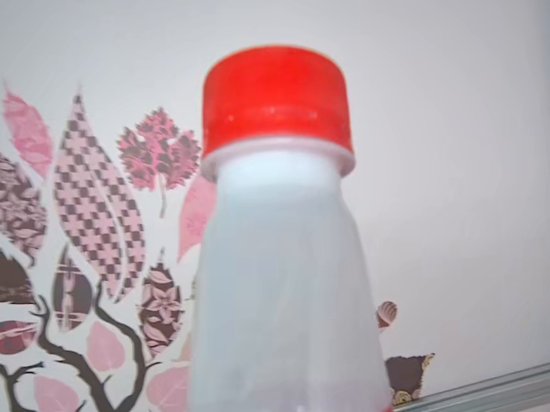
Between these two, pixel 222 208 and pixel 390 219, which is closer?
pixel 222 208

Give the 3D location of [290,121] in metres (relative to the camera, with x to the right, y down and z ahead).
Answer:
(0.003, -0.015, 0.085)

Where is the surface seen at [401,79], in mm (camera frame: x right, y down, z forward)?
(140, -127, 474)

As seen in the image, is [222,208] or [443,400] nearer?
[222,208]

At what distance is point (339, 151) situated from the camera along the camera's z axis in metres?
0.089

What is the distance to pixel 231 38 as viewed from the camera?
0.470m

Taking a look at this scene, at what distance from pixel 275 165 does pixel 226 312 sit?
0.028m

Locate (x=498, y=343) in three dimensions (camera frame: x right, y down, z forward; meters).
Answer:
(0.279, 0.160, 0.498)

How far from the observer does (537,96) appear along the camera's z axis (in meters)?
0.475

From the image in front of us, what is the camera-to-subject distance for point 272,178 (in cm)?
8.4

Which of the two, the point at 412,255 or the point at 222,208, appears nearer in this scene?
the point at 222,208

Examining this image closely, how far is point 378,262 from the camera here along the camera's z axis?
1.608ft

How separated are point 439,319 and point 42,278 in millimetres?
462

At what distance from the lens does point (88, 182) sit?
1.576ft

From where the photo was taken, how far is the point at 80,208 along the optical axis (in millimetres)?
482

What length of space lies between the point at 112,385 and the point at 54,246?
0.165 metres

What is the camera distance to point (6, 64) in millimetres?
472

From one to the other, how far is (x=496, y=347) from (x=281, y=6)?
1.465 feet

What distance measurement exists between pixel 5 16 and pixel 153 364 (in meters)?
0.376

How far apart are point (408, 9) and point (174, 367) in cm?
45.8

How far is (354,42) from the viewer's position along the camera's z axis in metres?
0.471
